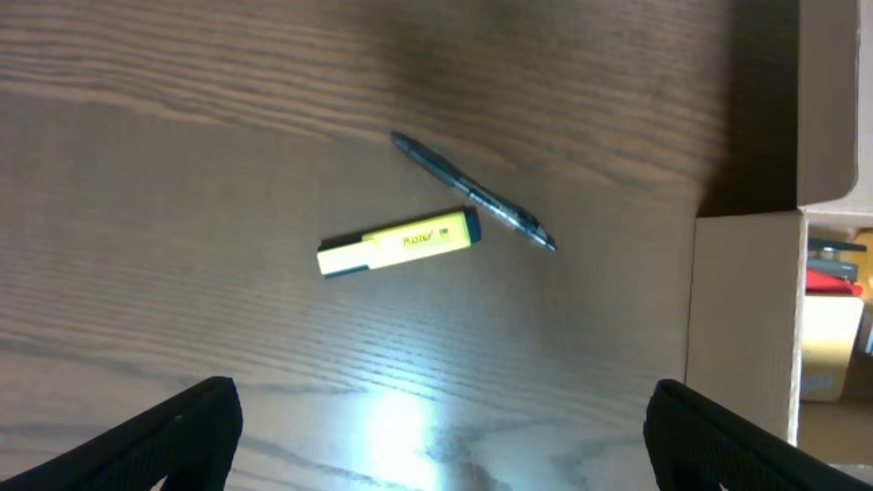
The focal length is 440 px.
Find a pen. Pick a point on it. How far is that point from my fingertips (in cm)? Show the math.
Where the fingertips would meet: pixel (435, 402), depth ≈ 9.5 cm
Pen: pixel (426, 157), depth ≈ 31.8 cm
Forward = object depth - fingertip depth = 31.8 - 9.5 = 22.3 cm
Right of the fingertips ≈ -0.9 cm
Down from the fingertips ≈ -9.7 cm
Straight-line distance = √(forward² + right² + down²) = √(22.3² + (-0.9)² + (-9.7)²) = 24.3 cm
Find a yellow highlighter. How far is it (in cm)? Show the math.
Position in the image: (441, 233)
Edges: (320, 263), (477, 225)
Apparent size = √((477 - 320)² + (263 - 225)²) = 162 px
True size ≈ 11.5 cm
Depth = focal length · true size / apparent size = 440 · 11.5 / 162 = 31.2 cm
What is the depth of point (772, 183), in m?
0.327
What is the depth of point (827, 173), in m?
0.215
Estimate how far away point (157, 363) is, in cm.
33.3
